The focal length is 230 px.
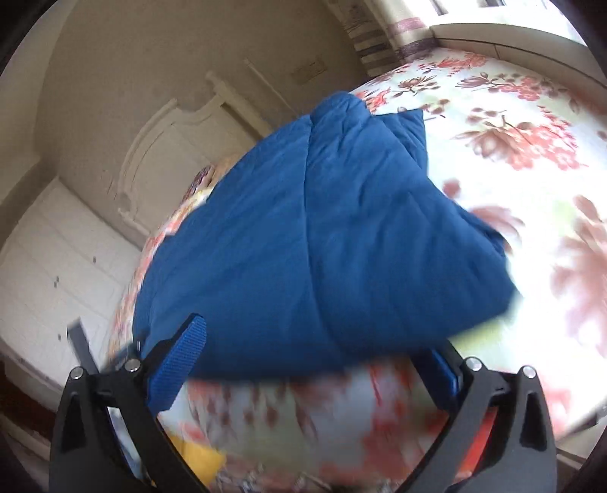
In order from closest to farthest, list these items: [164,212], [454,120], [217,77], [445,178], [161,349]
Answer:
[161,349], [445,178], [454,120], [217,77], [164,212]

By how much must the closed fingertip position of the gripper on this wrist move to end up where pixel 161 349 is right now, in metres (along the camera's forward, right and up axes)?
(-0.054, -0.058, -0.003)

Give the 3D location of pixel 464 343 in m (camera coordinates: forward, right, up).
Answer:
(0.097, 0.088, -0.051)

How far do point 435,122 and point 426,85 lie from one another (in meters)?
0.14

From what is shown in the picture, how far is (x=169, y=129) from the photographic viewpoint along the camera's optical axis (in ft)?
3.65

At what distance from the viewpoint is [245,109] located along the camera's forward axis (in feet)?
3.44

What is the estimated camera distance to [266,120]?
3.673 ft

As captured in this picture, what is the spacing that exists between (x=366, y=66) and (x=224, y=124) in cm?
81.0

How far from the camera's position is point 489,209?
128mm

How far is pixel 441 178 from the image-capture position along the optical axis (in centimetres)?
17.4

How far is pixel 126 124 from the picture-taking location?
1078 millimetres

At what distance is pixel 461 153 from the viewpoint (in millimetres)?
169

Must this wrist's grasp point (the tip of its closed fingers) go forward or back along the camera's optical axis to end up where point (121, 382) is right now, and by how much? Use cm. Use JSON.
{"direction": "back", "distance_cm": 7.9}

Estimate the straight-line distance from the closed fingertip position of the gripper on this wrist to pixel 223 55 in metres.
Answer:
1.30

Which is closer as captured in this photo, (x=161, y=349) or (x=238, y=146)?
(x=161, y=349)

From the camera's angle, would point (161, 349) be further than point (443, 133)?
No

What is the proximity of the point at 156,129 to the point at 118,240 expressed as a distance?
1.43 m

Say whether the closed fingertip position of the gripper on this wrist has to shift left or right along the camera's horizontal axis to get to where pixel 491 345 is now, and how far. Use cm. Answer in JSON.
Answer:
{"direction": "right", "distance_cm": 10.1}

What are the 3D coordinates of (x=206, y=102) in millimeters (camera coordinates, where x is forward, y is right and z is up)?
(1031, -527, 808)

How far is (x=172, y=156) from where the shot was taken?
4.119ft

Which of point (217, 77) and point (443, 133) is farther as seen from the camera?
point (217, 77)

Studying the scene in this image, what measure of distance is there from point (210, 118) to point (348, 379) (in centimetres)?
136.8

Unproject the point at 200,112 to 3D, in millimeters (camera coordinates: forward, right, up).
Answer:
(1054, -567, 761)

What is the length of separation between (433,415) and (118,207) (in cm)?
237.5

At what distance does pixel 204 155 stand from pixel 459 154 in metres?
1.41

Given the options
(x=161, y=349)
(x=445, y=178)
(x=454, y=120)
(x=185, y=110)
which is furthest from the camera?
(x=185, y=110)

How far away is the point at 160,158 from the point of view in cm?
126.1
